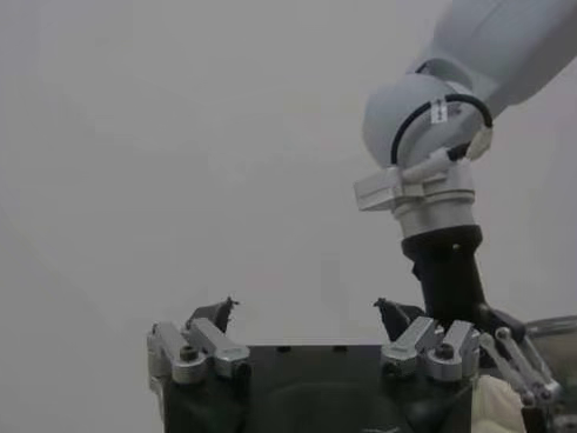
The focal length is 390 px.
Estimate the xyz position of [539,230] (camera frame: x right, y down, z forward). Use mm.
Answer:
(504, 27, 772)

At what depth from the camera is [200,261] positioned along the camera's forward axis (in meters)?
0.659

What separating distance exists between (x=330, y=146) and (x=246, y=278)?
0.286m

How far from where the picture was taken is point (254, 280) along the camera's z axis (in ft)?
2.184

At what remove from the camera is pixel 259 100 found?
2.331 ft

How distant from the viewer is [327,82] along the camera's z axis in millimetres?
736

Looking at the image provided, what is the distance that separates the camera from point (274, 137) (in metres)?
0.707

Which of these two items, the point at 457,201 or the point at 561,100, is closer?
the point at 457,201

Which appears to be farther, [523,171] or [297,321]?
[523,171]

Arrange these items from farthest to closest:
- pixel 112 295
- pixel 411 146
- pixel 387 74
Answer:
1. pixel 387 74
2. pixel 112 295
3. pixel 411 146

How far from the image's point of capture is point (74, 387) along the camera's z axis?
612mm

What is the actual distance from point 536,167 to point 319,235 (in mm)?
496

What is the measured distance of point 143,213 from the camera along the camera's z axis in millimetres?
657

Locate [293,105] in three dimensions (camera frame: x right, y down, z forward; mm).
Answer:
(8, -206, 719)

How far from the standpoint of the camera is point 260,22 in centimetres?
72.7

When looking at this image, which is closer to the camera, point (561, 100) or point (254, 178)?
point (254, 178)

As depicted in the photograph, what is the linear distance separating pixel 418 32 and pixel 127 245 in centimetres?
69.4

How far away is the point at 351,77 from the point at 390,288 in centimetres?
40.5

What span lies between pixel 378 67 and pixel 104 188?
1.832 ft

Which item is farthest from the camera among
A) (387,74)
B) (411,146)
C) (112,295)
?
(387,74)

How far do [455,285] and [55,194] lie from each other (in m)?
0.627

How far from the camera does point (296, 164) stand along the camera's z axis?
706 mm

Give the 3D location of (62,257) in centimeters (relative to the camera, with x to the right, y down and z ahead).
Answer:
(-37.4, 6.7, 63.3)
